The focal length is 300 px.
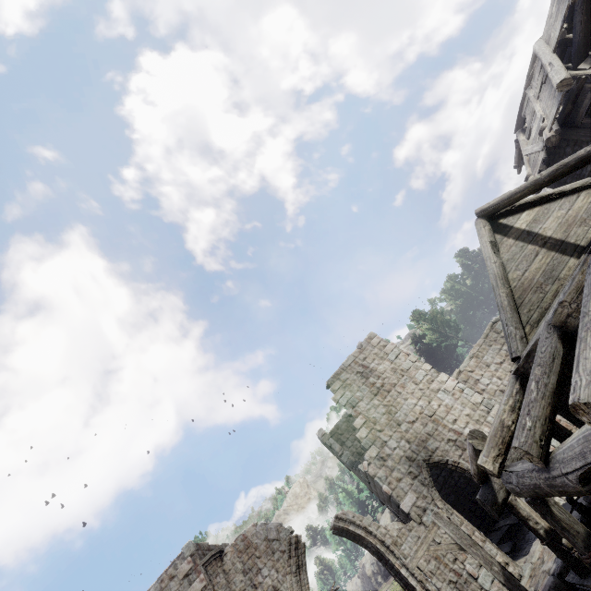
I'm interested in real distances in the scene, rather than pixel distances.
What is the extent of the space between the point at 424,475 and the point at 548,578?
14.0 ft

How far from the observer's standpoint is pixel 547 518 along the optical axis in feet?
18.2

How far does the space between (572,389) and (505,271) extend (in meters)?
7.00

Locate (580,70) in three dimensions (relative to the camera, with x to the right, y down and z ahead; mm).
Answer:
(12073, -9530, 12523)

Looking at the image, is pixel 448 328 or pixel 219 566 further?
pixel 448 328

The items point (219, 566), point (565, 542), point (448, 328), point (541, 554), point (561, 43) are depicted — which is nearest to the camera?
point (565, 542)

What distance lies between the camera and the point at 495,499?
24.3 feet

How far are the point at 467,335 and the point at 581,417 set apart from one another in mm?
71430

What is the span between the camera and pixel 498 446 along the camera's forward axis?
6.21 m

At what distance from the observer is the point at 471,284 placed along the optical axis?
209ft

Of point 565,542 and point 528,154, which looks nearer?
point 565,542

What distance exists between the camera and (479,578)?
9.95 metres

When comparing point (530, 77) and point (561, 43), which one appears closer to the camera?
point (561, 43)

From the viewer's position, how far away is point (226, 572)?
11.8 metres

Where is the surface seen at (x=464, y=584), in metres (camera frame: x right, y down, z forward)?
(5.71, 9.77, 10.01)

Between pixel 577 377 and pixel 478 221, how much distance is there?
868 cm

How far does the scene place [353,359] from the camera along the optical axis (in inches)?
646

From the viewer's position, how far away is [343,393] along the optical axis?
1531 cm

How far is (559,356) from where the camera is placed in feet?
16.3

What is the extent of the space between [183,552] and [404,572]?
875 centimetres

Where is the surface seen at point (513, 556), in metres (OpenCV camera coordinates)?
(8.49, 10.15, 11.49)

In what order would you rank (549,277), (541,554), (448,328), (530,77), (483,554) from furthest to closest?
(448,328)
(530,77)
(541,554)
(549,277)
(483,554)

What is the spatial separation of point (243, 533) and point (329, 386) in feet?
24.1
